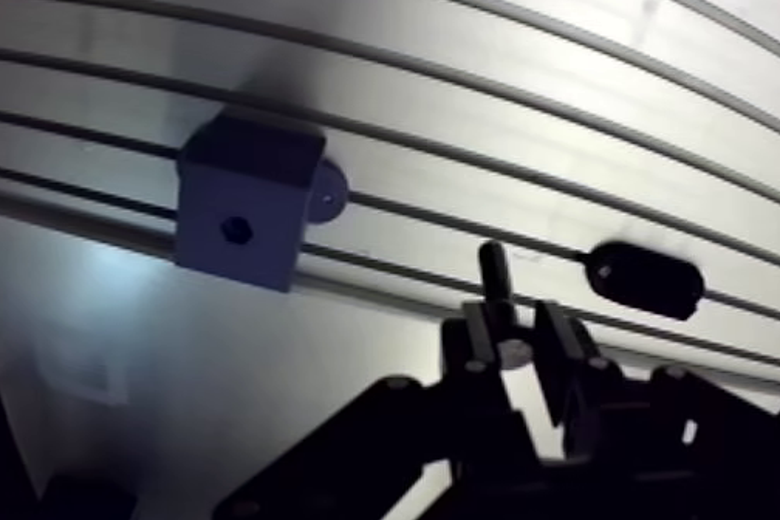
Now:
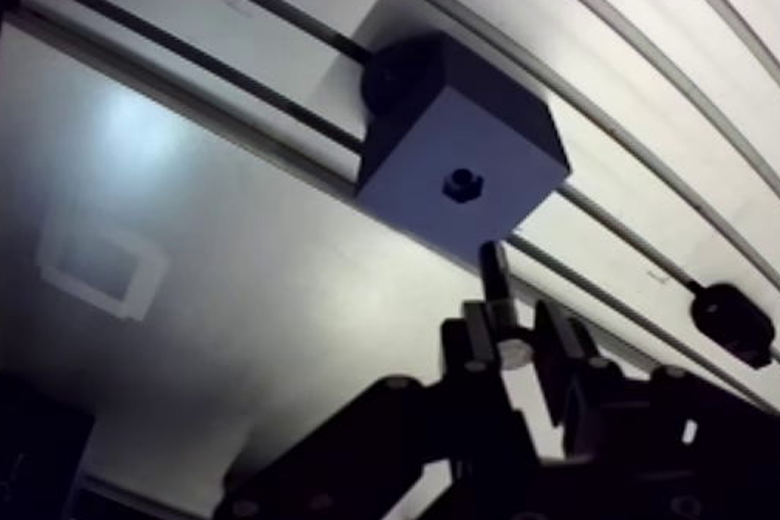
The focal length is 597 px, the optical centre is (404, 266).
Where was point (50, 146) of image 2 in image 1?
[15, 282]
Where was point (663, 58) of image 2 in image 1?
[411, 57]
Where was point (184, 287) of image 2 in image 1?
[143, 369]
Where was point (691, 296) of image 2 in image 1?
[579, 266]
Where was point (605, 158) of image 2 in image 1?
[407, 164]
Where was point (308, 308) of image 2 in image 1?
[236, 365]
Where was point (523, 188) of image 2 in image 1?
[281, 217]
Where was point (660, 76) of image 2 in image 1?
[411, 75]
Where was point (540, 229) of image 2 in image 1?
[385, 246]
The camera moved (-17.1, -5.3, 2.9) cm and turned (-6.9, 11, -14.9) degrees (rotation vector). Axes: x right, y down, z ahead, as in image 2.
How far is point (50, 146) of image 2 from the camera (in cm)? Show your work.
Same point in image 1: (15, 282)
Lens distortion: too large to triangulate
Depth by eye ≈ 32.7 cm
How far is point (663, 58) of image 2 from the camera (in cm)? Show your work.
Same point in image 1: (411, 57)
Lens distortion: too large to triangulate
Depth by eye ≈ 30.3 cm
